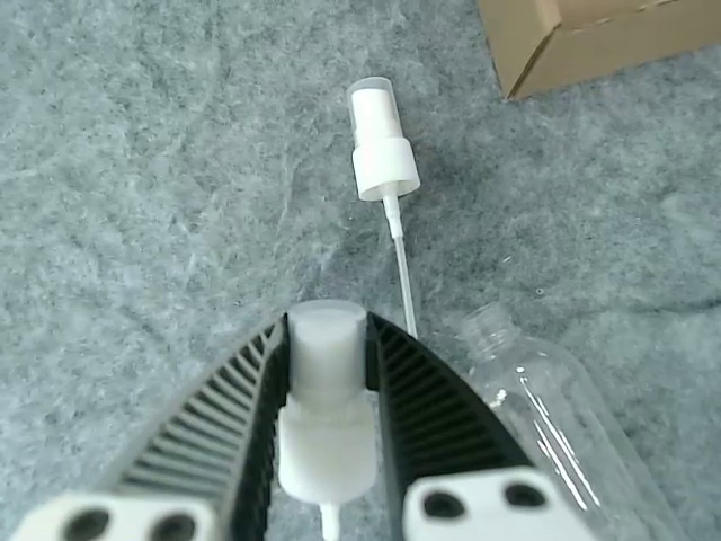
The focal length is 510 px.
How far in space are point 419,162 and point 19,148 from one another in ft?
0.510

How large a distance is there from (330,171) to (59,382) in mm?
131

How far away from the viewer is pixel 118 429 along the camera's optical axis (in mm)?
192

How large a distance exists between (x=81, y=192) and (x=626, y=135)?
0.662 ft

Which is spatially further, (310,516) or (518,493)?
(310,516)

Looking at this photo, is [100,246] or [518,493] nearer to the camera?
[518,493]

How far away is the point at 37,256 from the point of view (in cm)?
19.6

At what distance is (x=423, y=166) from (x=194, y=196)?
0.282ft

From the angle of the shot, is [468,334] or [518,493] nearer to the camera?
[518,493]

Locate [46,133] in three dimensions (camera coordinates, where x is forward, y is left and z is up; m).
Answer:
(0.198, 0.121, 0.055)

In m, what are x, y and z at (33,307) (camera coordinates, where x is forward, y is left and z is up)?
(0.196, 0.125, -0.012)

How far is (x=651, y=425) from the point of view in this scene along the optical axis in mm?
175

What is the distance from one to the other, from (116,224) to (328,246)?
0.082m

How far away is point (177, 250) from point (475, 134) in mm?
118

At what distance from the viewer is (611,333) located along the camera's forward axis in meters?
0.177

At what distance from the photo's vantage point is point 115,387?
19.2 cm

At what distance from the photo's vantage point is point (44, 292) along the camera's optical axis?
0.196 metres

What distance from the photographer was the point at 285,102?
0.623ft

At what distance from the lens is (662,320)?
176 millimetres

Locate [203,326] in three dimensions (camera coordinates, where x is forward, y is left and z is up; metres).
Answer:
(0.190, 0.058, -0.019)

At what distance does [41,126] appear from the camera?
0.198 metres
